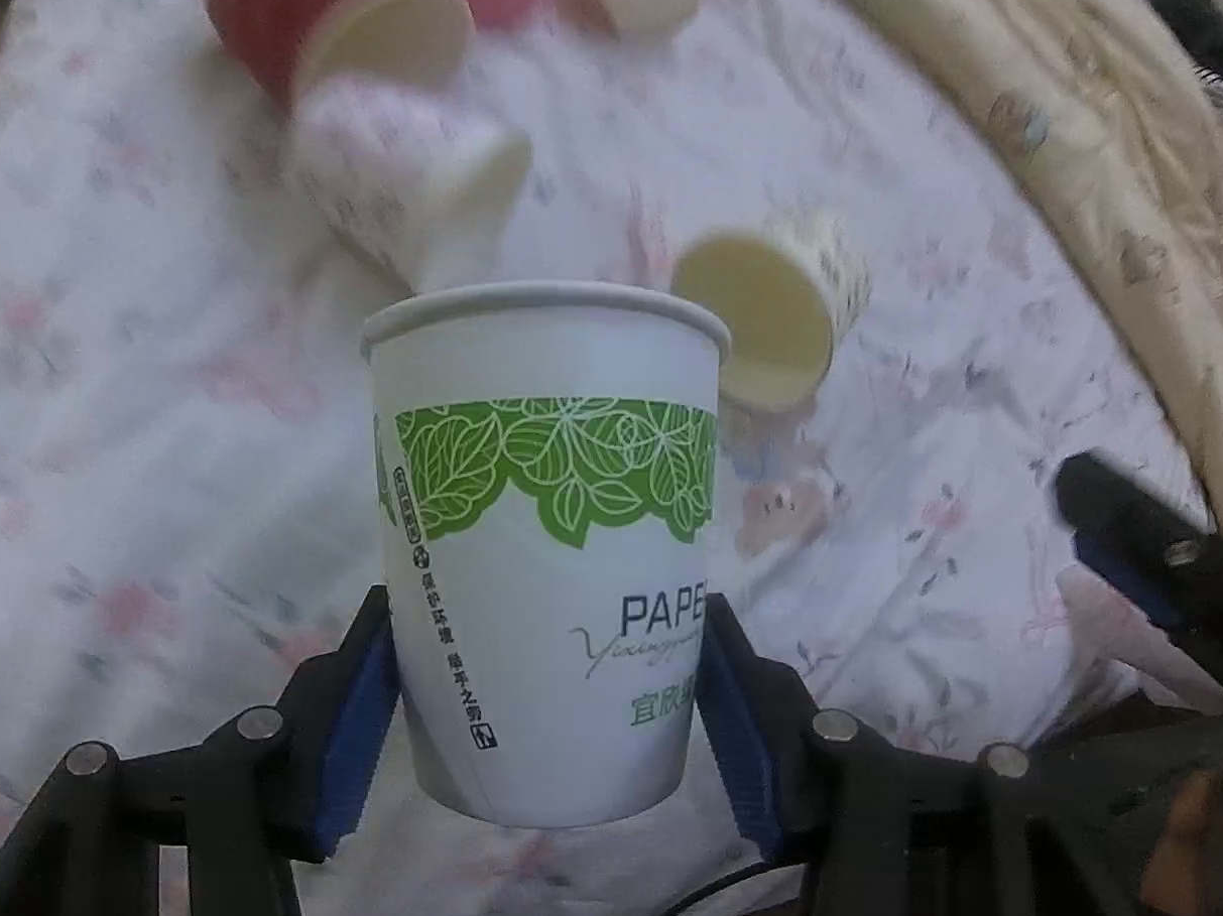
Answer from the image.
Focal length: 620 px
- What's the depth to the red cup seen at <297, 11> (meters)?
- I'd estimate 0.178m.
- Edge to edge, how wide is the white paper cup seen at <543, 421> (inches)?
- My estimate is 2.0in.
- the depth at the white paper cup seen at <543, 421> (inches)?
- Roughly 3.4in from the viewpoint.
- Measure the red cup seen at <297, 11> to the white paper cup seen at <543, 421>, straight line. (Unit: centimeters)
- Around 20.7cm.
